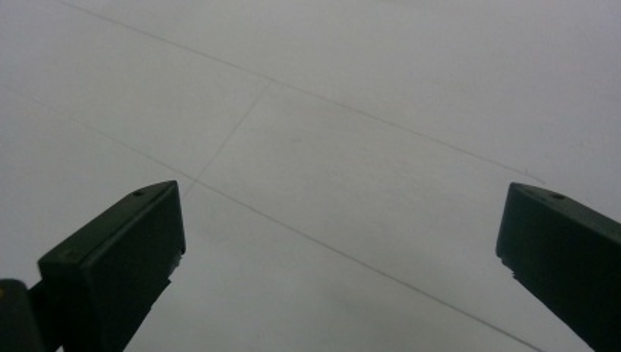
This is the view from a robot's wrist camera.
the spot at (119, 75) depth from viewpoint: 241 millimetres.
Euclidean distance the spot at (119, 75) to the spot at (233, 250): 169 millimetres.
the spot at (95, 176) camera distance: 200 millimetres.
camera range to the spot at (469, 166): 196 millimetres.
farther of the spot at (605, 28) and the spot at (359, 166): The spot at (605, 28).
the spot at (119, 93) depth (from camera): 233 millimetres.
viewer distance to the spot at (233, 250): 176 millimetres.
